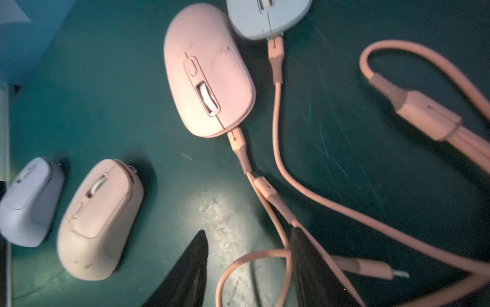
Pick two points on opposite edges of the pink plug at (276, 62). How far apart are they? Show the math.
Actual span ≈ 3.1 cm
Opposite edges: (274, 37), (279, 83)
Apparent span = √((279 - 274)² + (83 - 37)²) = 46 px
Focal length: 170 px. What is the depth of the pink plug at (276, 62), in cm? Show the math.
Distance from the camera = focal length · actual span / apparent span = 170 · 3.1 / 46 = 11.5 cm
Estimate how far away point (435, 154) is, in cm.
8.7
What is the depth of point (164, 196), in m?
0.156
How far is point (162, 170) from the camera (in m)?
0.161
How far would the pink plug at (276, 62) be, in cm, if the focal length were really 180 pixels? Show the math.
Distance from the camera = focal length · actual span / apparent span = 180 · 3.1 / 46 = 12.1 cm
